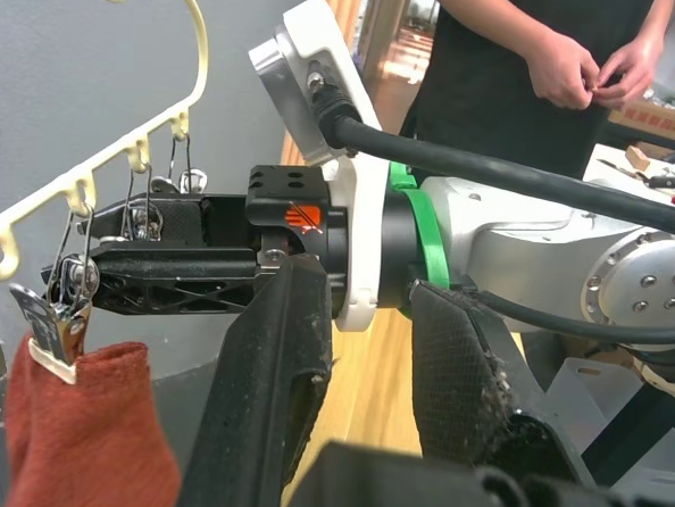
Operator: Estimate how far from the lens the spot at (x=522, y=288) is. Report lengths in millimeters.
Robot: 187mm
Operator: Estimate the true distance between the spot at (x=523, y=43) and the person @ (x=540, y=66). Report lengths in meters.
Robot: 0.047m
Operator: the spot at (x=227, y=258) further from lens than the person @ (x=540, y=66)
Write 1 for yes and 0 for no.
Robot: 0
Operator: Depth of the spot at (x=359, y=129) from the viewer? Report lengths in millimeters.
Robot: 108mm
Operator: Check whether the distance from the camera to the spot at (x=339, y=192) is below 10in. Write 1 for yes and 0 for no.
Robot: 1
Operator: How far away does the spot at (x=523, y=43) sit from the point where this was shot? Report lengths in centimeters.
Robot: 74.1cm
